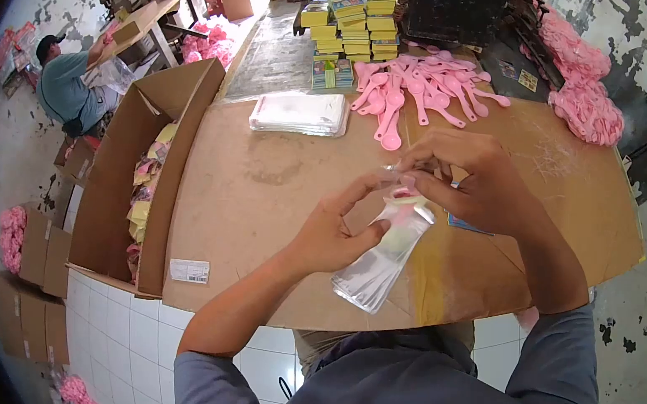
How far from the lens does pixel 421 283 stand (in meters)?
0.358

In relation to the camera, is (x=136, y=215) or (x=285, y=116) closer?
(x=285, y=116)

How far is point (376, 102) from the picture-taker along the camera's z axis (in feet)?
1.544

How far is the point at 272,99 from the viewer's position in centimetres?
48.8

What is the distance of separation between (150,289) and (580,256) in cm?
81.1

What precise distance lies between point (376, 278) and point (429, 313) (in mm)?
101

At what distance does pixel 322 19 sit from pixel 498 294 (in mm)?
644

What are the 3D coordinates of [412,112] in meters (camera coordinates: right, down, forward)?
(0.177, -0.183, 0.478)

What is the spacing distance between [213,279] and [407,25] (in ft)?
2.025

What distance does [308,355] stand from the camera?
1.724 feet

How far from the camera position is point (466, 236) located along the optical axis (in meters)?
0.373

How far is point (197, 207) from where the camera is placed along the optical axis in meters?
0.450

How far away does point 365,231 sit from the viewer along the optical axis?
0.858 feet

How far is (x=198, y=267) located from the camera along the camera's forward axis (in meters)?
0.406

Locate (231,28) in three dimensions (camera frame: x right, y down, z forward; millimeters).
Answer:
(-991, -1706, 2035)

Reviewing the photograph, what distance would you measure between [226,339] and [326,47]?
61.5 centimetres

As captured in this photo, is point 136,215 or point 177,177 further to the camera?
point 136,215

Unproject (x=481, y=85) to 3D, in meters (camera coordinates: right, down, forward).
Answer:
(0.383, -0.289, 0.496)

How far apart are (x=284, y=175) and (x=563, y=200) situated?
1.869 feet

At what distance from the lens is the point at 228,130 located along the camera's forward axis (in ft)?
1.709
